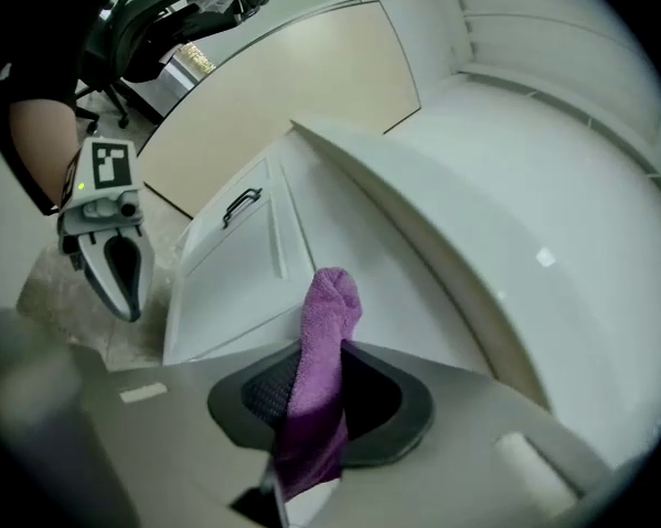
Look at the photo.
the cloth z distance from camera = 84 millimeters
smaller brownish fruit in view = no
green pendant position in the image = not visible
